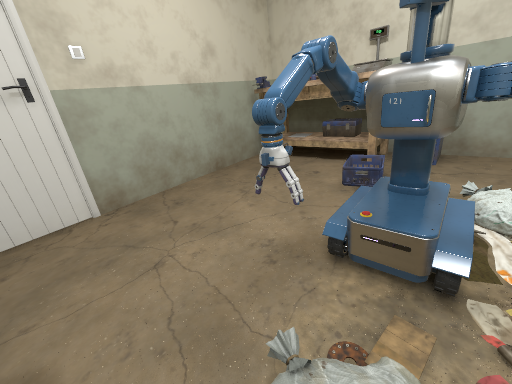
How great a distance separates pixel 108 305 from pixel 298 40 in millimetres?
3367

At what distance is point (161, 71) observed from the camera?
7.264 feet

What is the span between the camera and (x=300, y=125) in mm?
3414

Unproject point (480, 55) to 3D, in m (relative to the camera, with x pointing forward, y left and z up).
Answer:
(2.039, -1.964, 1.194)

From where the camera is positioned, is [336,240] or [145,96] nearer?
[336,240]

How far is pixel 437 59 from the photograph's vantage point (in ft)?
2.483

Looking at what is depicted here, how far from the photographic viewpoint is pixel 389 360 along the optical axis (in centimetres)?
56.3

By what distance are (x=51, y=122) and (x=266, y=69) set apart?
2.601 m

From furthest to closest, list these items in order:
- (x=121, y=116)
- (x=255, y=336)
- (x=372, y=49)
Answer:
1. (x=372, y=49)
2. (x=121, y=116)
3. (x=255, y=336)

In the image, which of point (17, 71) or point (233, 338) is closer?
point (233, 338)

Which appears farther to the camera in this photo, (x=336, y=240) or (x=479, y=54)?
(x=479, y=54)

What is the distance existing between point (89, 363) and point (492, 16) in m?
3.434

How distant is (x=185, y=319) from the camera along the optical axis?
931mm

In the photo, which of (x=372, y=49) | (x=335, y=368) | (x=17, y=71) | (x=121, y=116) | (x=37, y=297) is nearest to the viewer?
(x=335, y=368)

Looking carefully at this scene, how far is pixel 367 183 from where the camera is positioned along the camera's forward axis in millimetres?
1897

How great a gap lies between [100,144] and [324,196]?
1.887 metres

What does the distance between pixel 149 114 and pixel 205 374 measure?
213.4 centimetres

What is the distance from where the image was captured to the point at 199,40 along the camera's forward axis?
2.456 metres

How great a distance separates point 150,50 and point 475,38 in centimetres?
286.2

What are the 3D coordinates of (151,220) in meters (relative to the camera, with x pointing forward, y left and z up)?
(1.806, 0.810, -0.221)

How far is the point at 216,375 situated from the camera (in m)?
0.726

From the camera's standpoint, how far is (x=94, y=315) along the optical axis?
100.3 centimetres

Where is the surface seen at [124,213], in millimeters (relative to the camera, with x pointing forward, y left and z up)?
(1995, 1125, -184)
